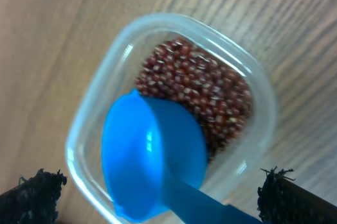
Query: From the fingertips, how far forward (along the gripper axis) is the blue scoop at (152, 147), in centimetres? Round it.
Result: 8 cm
